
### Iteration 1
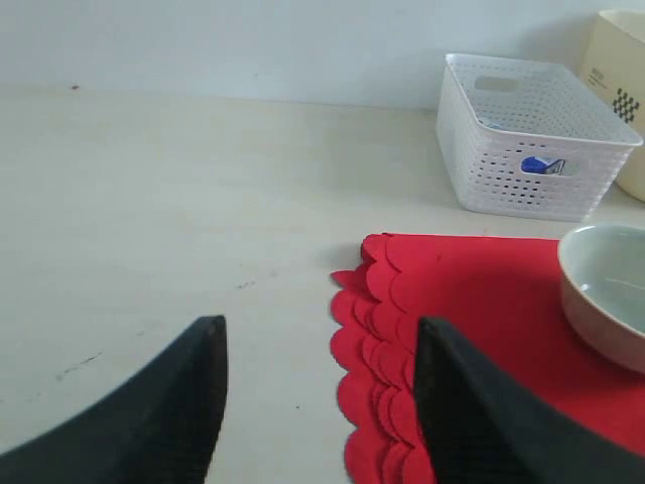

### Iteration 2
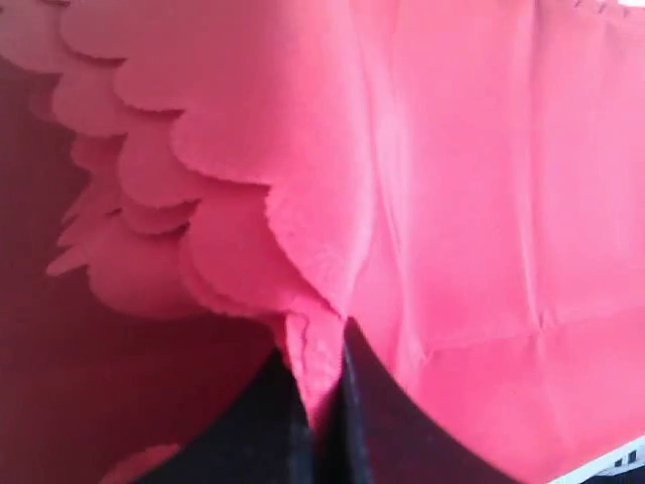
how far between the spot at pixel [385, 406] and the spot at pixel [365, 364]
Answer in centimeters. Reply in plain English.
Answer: Straight-line distance, the spot at pixel [385, 406] to the spot at pixel [365, 364]: 1.4 cm.
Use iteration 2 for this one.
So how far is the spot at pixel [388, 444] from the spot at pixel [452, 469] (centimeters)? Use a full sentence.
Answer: As the crow flies, the spot at pixel [388, 444] to the spot at pixel [452, 469] is 0.9 cm.
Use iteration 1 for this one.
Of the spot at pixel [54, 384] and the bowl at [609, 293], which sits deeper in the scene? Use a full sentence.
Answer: Between the spot at pixel [54, 384] and the bowl at [609, 293], the object deeper in the scene is the bowl at [609, 293].
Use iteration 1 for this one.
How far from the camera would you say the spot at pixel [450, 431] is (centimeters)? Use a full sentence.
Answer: The spot at pixel [450, 431] appears at a camera distance of 9.5 cm.
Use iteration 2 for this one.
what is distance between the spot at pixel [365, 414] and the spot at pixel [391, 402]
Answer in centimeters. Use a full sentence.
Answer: The actual distance between the spot at pixel [365, 414] and the spot at pixel [391, 402] is close to 0.6 cm.
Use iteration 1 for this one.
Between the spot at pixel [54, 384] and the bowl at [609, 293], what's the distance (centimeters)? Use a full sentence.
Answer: The 3D distance between the spot at pixel [54, 384] and the bowl at [609, 293] comes to 39.3 cm.
